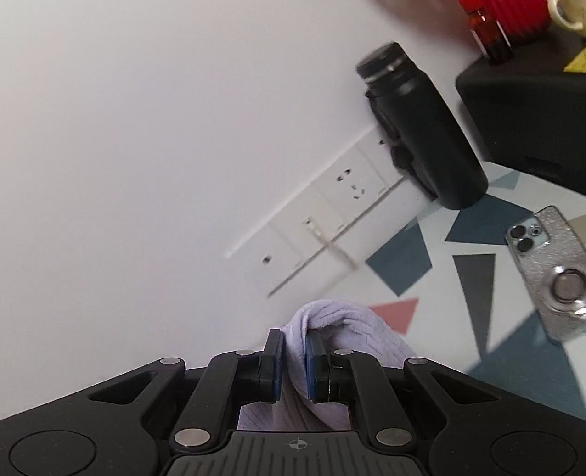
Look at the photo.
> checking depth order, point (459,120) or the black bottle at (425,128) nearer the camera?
The black bottle at (425,128).
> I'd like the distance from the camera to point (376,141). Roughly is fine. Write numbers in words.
Fifty centimetres.
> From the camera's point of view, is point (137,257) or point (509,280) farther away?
Point (137,257).
